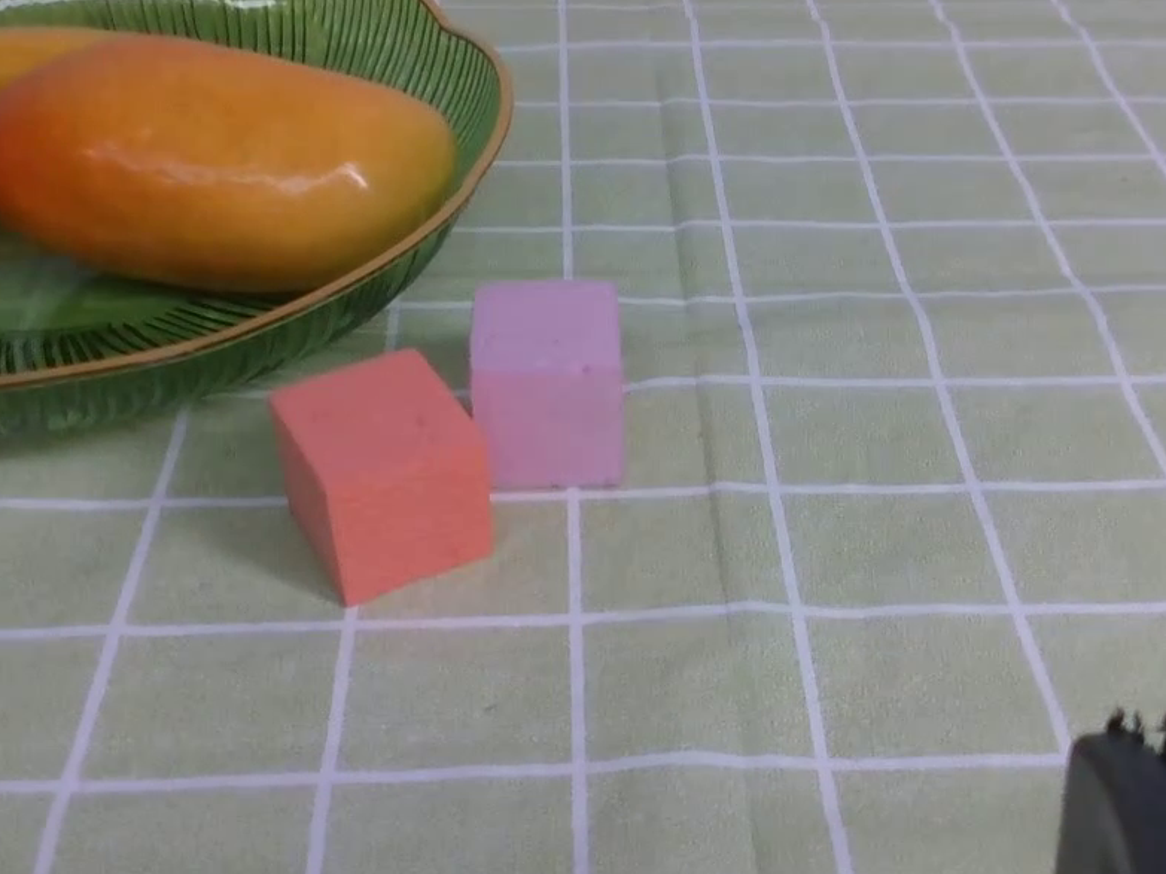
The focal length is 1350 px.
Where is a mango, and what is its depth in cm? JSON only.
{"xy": [213, 167], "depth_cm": 33.4}
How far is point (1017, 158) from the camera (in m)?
0.440
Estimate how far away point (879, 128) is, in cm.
45.2
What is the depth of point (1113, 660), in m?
0.285
